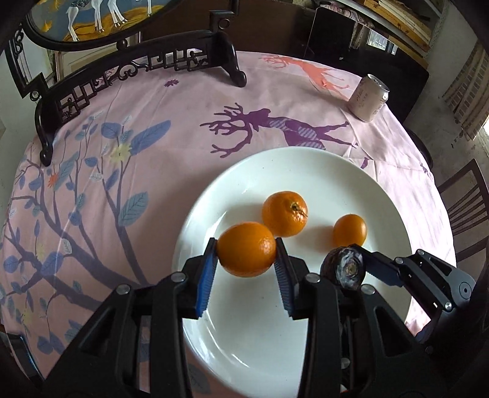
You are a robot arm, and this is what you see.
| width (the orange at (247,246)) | 35 mm |
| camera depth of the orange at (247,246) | 101 mm |
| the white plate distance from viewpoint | 124 mm |
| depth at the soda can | 253 mm |
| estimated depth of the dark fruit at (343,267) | 117 mm |
